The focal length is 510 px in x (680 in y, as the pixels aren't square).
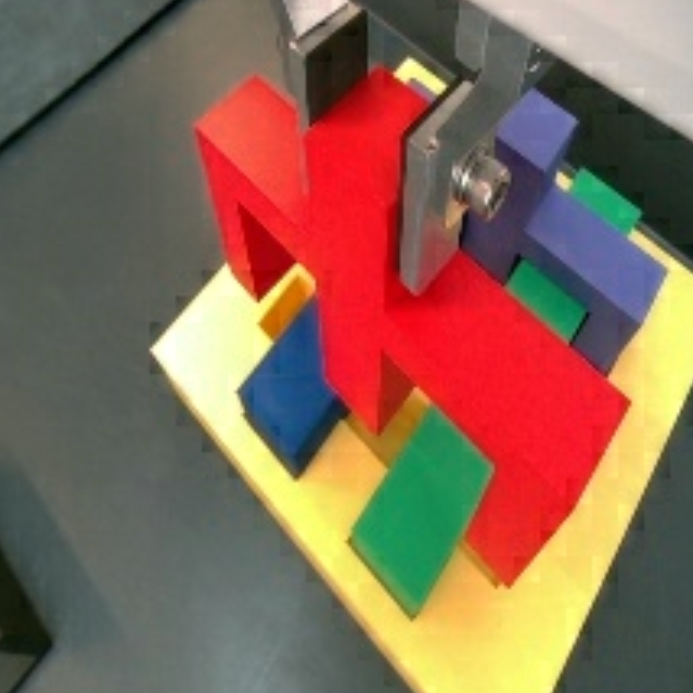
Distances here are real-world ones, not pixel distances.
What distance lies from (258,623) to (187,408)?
4.28 inches

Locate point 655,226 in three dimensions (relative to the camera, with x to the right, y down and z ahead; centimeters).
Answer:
(22.4, -6.6, 36.2)

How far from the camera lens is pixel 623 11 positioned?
61mm

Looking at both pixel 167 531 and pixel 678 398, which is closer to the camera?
pixel 678 398

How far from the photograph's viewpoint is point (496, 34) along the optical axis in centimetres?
9.9

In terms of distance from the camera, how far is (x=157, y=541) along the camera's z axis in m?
0.30

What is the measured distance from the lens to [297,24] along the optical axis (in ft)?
0.41

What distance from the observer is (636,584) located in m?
0.28

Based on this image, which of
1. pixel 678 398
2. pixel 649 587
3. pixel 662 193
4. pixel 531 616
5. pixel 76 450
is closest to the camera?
pixel 531 616

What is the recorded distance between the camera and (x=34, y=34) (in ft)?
1.31

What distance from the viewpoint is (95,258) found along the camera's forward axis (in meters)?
0.36

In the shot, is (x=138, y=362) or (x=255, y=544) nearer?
(x=255, y=544)

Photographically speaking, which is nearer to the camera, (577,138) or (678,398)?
(678,398)

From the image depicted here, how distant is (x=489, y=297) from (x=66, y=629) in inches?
10.62

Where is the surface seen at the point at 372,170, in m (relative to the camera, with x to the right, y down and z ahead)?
(0.007, -0.034, 0.130)

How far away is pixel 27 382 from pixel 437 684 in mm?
287

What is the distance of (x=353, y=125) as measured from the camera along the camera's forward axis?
0.450ft

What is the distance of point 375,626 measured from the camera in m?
0.23

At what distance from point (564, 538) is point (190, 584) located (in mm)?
200

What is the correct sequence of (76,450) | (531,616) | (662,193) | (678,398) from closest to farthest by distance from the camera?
(531,616)
(678,398)
(76,450)
(662,193)

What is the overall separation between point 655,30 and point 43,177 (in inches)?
17.09

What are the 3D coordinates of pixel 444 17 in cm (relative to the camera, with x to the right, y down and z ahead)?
(7.6, -19.3, 38.8)

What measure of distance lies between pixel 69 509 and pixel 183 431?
7.3 cm
